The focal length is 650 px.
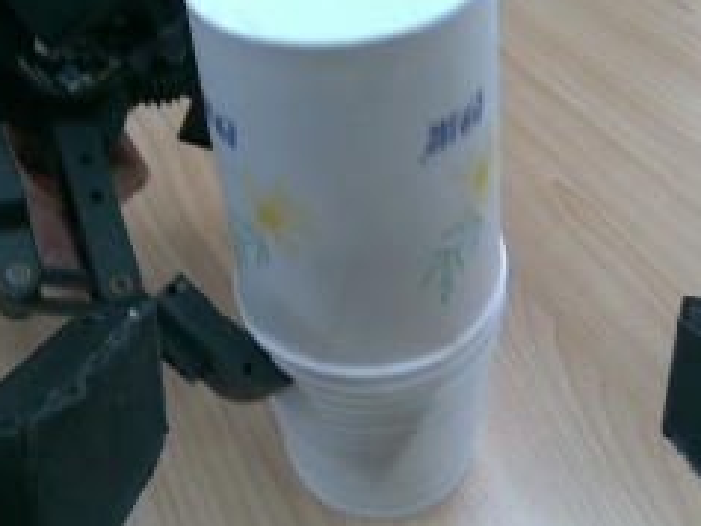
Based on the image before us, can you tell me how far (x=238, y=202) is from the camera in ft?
0.425

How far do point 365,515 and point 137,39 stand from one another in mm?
169

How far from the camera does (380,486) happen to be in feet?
0.663

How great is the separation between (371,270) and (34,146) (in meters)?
0.102

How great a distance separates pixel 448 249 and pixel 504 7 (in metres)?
0.360

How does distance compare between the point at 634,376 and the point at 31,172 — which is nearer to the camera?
the point at 31,172

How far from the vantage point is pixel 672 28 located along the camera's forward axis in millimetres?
407

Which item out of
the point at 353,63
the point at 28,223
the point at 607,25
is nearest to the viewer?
the point at 353,63

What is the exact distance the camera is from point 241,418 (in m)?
0.259

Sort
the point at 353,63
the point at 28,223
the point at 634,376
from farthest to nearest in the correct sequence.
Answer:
the point at 634,376 > the point at 28,223 > the point at 353,63

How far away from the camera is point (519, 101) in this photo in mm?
372

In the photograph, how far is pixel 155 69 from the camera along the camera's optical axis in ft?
0.598

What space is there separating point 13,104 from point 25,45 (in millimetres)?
15

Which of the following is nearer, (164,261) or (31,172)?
(31,172)

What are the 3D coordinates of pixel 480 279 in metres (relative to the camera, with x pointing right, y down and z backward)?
(0.029, 0.004, -0.144)

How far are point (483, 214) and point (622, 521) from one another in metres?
0.150

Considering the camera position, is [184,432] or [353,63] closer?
[353,63]

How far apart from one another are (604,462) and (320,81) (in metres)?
0.195

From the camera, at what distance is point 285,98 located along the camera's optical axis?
10.4cm

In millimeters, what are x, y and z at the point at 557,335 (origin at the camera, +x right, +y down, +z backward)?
(88, 31, -271)

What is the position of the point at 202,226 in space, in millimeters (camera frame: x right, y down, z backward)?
(-76, -19, -331)

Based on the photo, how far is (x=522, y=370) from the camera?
262mm

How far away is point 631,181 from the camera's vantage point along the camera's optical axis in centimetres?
32.6
